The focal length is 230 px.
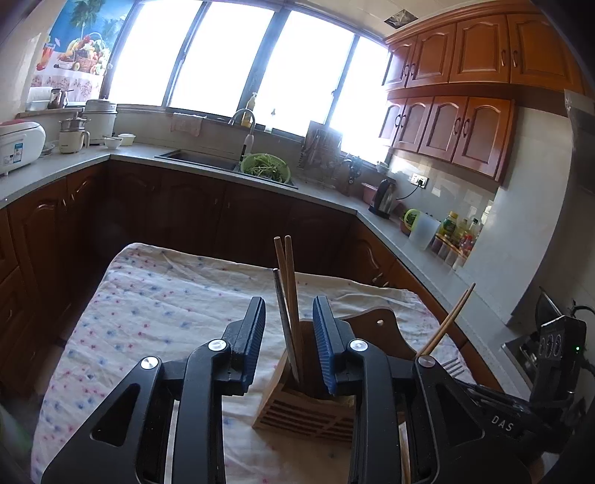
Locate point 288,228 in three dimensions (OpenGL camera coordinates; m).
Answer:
(0.010, 0.088, -1.241)

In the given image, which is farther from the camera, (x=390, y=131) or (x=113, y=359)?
(x=390, y=131)

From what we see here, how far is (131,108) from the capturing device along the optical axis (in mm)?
1268

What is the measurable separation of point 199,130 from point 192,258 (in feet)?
4.317

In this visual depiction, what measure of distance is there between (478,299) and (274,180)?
1209 mm

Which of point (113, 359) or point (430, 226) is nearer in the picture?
point (113, 359)

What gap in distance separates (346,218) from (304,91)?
3.668 feet

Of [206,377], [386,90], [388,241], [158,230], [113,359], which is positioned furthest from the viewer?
[386,90]

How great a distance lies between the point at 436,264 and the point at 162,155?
150.6 cm

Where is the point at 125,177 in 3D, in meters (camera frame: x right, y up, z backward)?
(-0.853, 0.354, -0.968)

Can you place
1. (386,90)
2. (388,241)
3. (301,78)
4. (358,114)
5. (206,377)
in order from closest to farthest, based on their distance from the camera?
(206,377)
(388,241)
(386,90)
(301,78)
(358,114)

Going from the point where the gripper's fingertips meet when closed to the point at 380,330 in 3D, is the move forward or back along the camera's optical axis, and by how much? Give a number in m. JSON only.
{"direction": "forward", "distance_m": 0.065}

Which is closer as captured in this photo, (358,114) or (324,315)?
(324,315)

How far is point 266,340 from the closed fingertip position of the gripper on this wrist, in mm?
246

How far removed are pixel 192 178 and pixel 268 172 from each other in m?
0.457

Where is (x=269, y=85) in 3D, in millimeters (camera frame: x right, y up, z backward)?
(-127, 1233, -1475)

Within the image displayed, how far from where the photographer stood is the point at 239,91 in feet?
4.852

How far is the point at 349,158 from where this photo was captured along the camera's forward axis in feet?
4.856

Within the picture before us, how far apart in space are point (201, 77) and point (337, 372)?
6.593 ft

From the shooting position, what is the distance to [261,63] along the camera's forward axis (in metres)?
1.375

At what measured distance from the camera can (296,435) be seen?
0.199 metres

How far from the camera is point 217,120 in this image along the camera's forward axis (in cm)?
139.0

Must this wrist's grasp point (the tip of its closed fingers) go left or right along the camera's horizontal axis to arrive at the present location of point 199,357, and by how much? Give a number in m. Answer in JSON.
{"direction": "left", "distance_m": 0.030}

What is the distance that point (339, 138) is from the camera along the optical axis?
1444mm

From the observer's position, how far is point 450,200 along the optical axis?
114.6 centimetres

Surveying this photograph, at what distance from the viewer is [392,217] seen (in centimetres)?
142.2

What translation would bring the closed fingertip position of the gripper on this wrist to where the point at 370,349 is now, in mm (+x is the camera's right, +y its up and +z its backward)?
(32, -5, 54)
